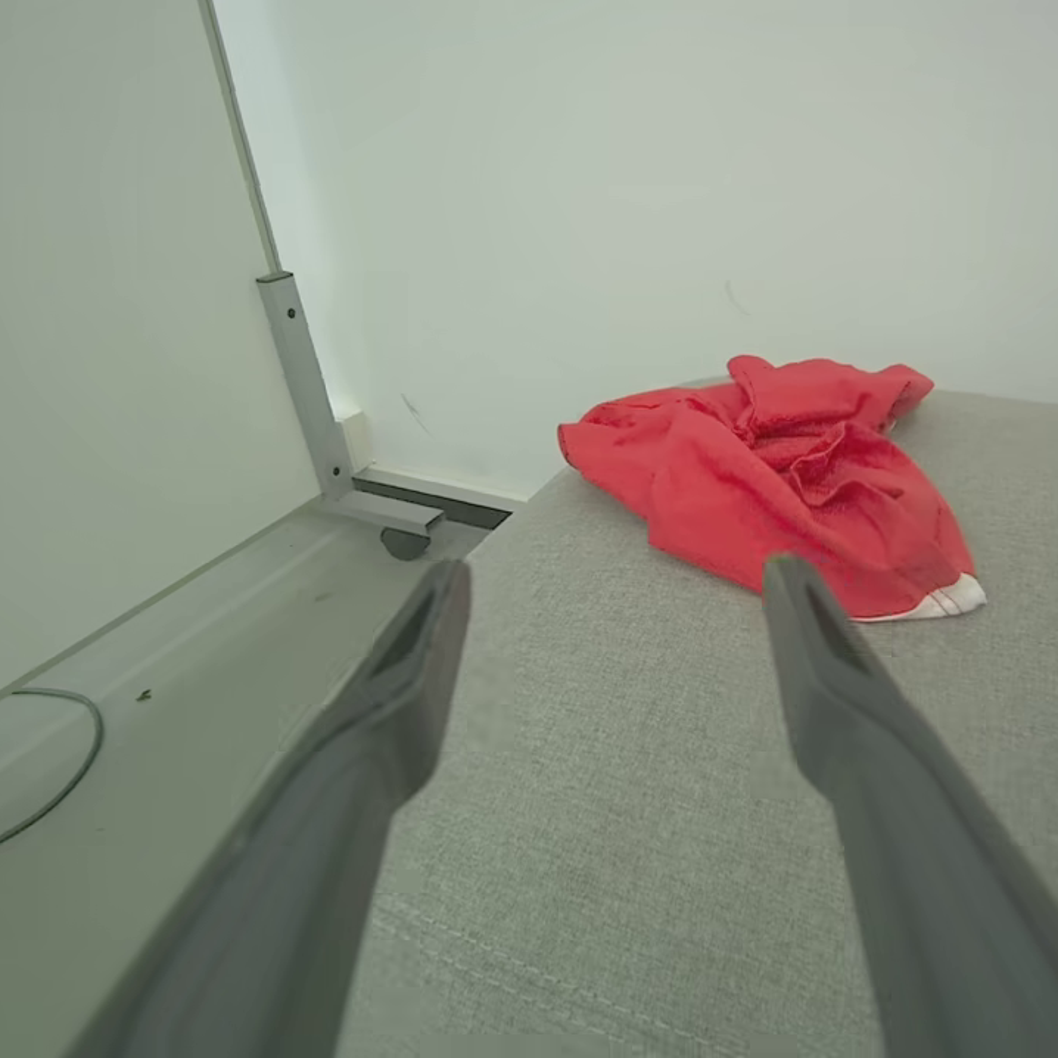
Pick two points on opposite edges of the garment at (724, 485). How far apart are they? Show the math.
Physical size ≈ 18.7 cm
Edges: (585, 480), (941, 494)
Size in pixels = √((941 - 585)² + (494 - 480)²) = 356 px
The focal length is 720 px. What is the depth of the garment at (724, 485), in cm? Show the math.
Distance = focal length × physical size / size in pixels = 720 × 18.7 / 356 = 37.8 cm
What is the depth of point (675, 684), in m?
0.300
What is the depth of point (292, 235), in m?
0.896
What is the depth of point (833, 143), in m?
0.636
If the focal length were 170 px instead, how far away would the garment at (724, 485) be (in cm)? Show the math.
Distance = focal length × physical size / size in pixels = 170 × 18.7 / 356 = 8.9 cm
